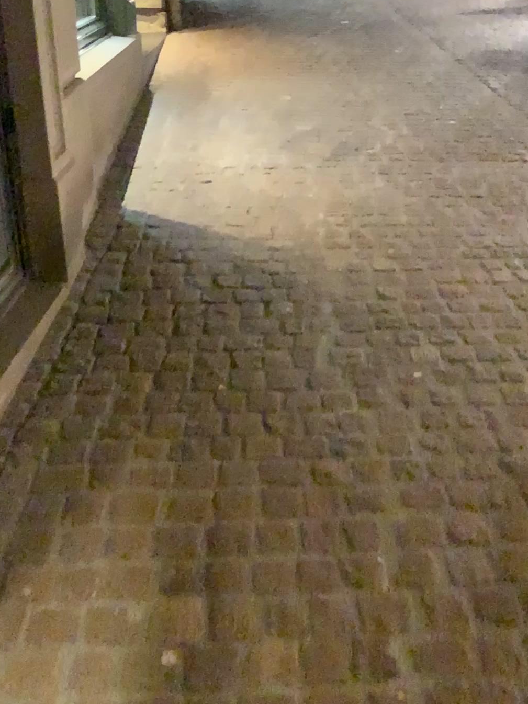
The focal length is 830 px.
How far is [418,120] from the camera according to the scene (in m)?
4.72

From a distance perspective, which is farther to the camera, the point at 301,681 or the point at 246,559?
the point at 246,559

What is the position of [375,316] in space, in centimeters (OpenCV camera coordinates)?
(36, -12, 269)

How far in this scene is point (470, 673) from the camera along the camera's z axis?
151 centimetres

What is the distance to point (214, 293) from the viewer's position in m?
2.83

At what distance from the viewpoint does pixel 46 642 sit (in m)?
1.57

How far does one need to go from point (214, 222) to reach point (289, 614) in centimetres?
205

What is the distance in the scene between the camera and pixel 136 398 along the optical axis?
228cm

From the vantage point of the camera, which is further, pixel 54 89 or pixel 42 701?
pixel 54 89

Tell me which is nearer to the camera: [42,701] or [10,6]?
[42,701]

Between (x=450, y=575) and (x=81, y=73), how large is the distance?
8.71 feet

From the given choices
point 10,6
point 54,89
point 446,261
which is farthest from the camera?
point 446,261

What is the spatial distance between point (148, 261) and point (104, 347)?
24.5 inches

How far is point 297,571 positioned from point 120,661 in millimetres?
396

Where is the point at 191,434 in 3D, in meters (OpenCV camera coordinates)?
(-0.19, 0.21, 2.15)

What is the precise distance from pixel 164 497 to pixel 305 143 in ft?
9.20

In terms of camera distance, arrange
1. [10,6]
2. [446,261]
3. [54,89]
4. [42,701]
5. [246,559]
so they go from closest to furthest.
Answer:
1. [42,701]
2. [246,559]
3. [10,6]
4. [54,89]
5. [446,261]

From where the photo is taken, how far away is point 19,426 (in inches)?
85.1

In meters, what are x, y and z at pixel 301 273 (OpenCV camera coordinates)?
(0.13, -0.28, 2.98)

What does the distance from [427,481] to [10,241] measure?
58.3 inches

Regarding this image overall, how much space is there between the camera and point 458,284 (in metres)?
2.90

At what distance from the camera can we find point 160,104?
4896 mm

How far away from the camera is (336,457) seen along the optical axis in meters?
2.06
